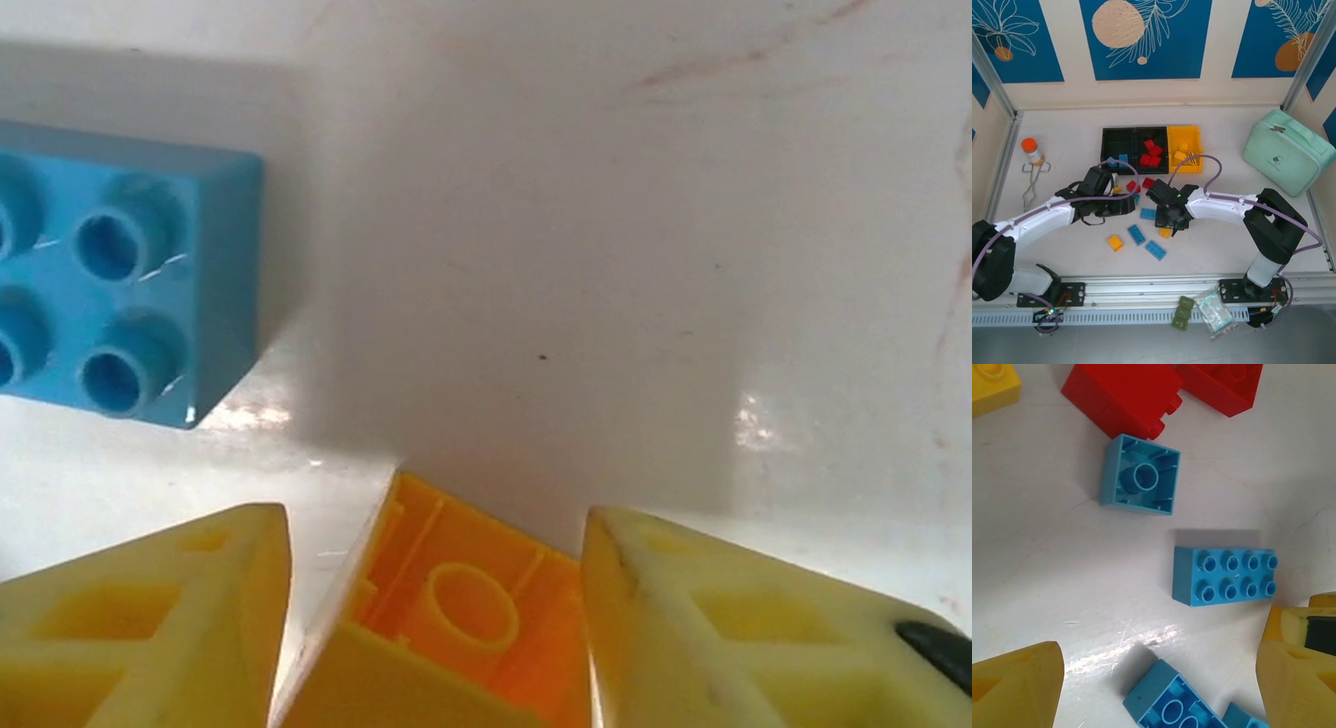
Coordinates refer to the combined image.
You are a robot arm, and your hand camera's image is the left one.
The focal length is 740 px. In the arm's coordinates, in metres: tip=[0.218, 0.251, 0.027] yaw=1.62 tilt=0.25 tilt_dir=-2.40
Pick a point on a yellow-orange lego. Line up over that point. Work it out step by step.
Yellow-orange lego: pixel (460, 635)
Going straight down, the gripper lands at: (437, 541)
Gap right in the picture ~ 0.005 m
Gap up in the picture ~ -0.001 m
Picture right, in the arm's axes = (cos(yaw), sin(yaw)) = (cos(1.62), sin(1.62)) = (-0.049, 0.999)
Picture up, in the arm's axes = (-sin(yaw), cos(yaw)) = (-0.999, -0.049)
Move = gap right * picture right + gap up * picture up = 0.005 * (-0.049, 0.999) + (-0.001) * (-0.999, -0.049) = (0.001, 0.005) m
New position = tip + move = (0.218, 0.251) + (0.001, 0.005) = (0.219, 0.256) m
Distance to move = sqrt(0.001**2 + 0.005**2) = 0.005 m
Lined up before the move (within 0.02 m)? 0.005 < 0.02, so yes
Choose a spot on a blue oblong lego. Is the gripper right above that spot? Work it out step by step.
Blue oblong lego: pixel (30, 270)
Going straight down, the gripper lands at: (437, 541)
Gap right in the picture ~ -0.047 m
Gap up in the picture ~ 0.035 m
Picture right, in the arm's axes = (cos(yaw), sin(yaw)) = (cos(1.62), sin(1.62)) = (-0.049, 0.999)
Picture up, in the arm's axes = (-sin(yaw), cos(yaw)) = (-0.999, -0.049)
Move = gap right * picture right + gap up * picture up = -0.047 * (-0.049, 0.999) + 0.035 * (-0.999, -0.049) = (-0.033, -0.049) m
New position = tip + move = (0.218, 0.251) + (-0.033, -0.049) = (0.185, 0.202) m
Distance to move = sqrt((-0.033)**2 + (-0.049)**2) = 0.059 m
Lined up (within 0.02 m)? 0.059 >= 0.02, so no
